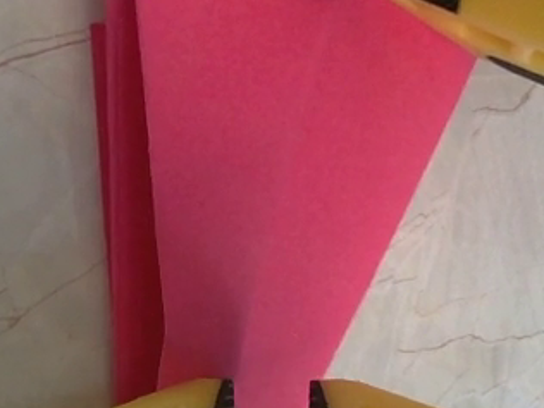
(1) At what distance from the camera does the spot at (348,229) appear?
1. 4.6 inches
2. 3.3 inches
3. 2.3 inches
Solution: 1
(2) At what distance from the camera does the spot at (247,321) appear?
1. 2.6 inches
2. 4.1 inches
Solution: 2
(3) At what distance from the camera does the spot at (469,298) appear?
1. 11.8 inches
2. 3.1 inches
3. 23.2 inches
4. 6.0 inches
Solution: 4
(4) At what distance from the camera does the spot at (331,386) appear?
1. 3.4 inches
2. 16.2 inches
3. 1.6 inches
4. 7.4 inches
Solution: 1
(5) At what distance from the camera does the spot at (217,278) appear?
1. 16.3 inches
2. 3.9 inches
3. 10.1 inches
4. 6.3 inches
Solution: 2
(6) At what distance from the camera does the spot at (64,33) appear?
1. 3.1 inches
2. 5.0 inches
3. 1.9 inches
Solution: 1
